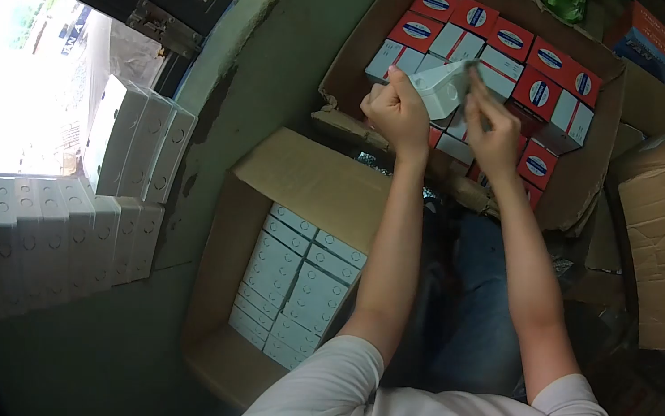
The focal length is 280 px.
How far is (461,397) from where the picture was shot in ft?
0.837

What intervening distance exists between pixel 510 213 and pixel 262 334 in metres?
0.672

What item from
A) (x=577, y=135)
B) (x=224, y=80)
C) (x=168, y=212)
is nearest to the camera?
(x=224, y=80)

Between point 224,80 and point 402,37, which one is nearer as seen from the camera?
point 224,80

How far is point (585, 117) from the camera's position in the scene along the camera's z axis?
0.465 m

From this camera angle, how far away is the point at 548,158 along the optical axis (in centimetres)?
64.1

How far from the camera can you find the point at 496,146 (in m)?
0.281

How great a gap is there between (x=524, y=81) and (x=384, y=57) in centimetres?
38.0

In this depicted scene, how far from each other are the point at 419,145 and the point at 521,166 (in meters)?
0.590

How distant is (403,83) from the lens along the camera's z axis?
28.4 cm

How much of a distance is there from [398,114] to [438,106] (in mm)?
47

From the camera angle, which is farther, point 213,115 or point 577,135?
point 577,135

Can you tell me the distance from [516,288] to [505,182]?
0.475 feet

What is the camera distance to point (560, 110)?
493 mm

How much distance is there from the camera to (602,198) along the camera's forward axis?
0.435m

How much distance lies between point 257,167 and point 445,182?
35.6 cm

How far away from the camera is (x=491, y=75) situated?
0.552 metres

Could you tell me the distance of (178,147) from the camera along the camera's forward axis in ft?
1.065

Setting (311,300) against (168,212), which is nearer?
(168,212)

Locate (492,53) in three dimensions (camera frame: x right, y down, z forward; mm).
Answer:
(408, -406, 549)

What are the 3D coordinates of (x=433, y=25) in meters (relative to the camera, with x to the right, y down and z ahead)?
(0.260, -0.499, 0.596)

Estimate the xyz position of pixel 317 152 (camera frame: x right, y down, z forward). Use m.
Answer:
(-0.027, -0.096, 0.470)

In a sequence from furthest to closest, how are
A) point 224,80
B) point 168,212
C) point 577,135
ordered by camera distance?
point 577,135 → point 168,212 → point 224,80
